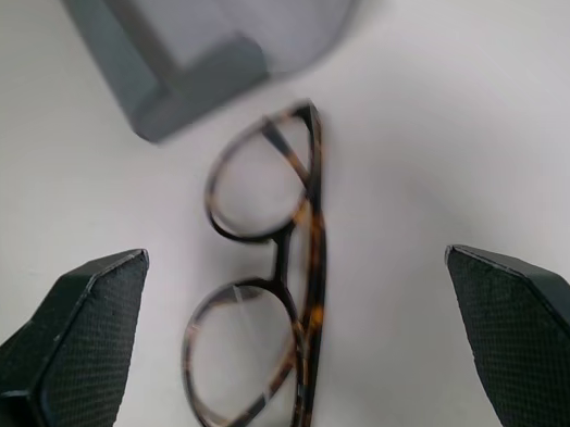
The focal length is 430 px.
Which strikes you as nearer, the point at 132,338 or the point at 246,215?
the point at 132,338

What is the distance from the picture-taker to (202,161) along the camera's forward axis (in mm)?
177

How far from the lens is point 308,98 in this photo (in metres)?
0.19

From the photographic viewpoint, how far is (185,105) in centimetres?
17.7

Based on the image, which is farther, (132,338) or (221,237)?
(221,237)

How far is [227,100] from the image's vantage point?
188 millimetres

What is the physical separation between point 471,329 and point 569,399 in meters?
0.03

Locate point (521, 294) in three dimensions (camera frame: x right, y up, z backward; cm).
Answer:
(4.1, -1.4, -7.7)

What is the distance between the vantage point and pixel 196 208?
0.555ft

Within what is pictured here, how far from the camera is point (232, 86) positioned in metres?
0.19

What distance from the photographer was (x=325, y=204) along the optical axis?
171 mm

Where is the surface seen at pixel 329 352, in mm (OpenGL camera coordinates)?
(15, -49, -151)

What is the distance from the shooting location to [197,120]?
0.605 feet

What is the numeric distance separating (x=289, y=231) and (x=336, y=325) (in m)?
0.04

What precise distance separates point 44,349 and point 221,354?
9.7cm

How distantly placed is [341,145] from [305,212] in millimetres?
33

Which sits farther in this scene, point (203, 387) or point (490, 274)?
point (203, 387)
